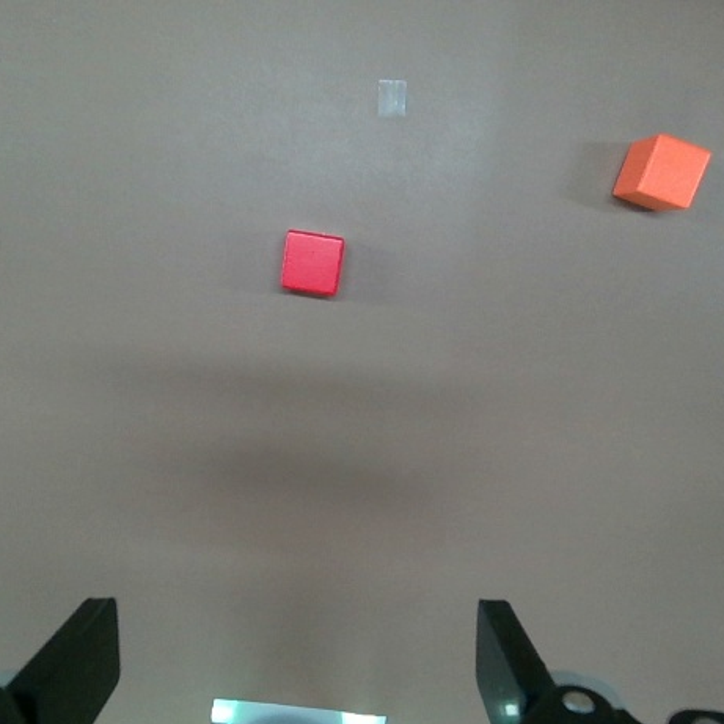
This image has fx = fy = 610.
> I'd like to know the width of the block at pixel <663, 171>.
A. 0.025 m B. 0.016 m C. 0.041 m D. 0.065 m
D.
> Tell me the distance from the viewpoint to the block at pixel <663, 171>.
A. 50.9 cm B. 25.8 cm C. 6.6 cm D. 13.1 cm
A.
